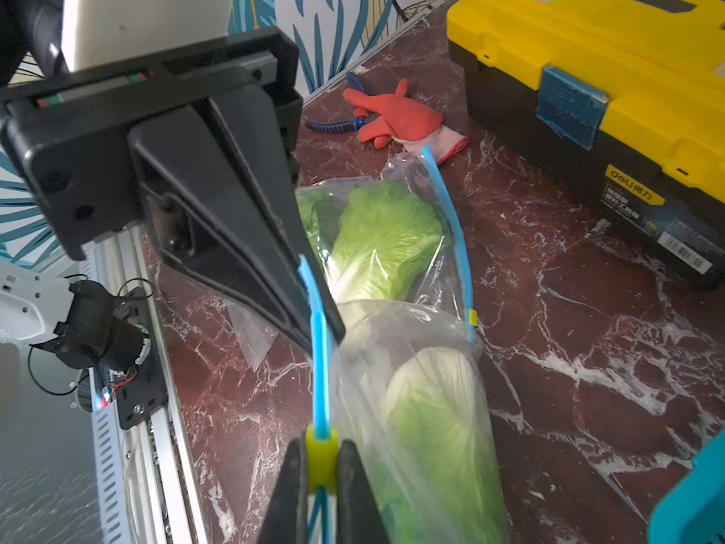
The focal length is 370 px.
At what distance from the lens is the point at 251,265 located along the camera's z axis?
10.9 cm

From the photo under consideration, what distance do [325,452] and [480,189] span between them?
464 millimetres

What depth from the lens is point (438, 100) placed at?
23.14 inches

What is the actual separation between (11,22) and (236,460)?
1.400 feet

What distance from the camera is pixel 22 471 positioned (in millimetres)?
496

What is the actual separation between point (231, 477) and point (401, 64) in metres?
0.636

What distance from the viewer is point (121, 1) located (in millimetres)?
89

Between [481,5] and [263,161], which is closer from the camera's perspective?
[263,161]

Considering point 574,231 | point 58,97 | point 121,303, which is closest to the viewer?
point 58,97

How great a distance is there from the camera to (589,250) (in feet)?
1.437

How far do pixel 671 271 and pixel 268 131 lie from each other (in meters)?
0.446

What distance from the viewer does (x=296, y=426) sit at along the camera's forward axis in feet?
1.439

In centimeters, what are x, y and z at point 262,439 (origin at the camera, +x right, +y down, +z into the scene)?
(-12.0, 18.1, 44.2)

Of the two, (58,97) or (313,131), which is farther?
(313,131)

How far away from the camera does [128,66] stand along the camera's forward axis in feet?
0.341

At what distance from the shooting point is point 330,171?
0.586 meters

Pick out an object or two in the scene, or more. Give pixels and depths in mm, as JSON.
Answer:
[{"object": "glove", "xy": [395, 116], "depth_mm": 550}]

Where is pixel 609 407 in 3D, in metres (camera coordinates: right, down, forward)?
(0.219, 0.112, 0.378)
